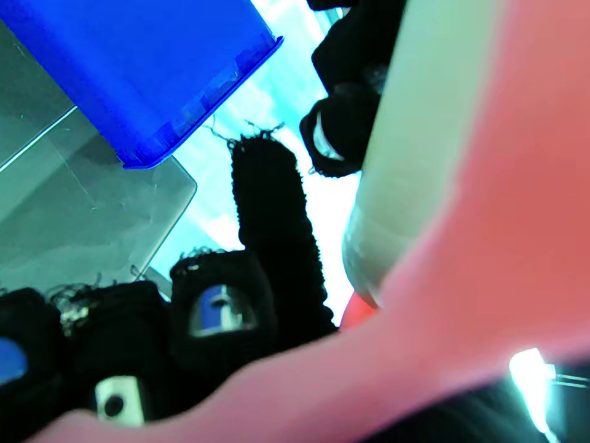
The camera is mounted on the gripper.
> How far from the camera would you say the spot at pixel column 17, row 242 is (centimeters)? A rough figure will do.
~36 centimeters
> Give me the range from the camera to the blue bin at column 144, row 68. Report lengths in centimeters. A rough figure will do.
~32 centimeters
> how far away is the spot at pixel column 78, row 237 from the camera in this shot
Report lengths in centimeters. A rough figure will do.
~41 centimeters
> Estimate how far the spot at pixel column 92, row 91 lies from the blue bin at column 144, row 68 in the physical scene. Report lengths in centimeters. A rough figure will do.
~6 centimeters
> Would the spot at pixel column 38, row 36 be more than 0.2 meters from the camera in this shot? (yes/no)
yes
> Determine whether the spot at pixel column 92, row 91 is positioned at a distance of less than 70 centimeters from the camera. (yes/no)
yes
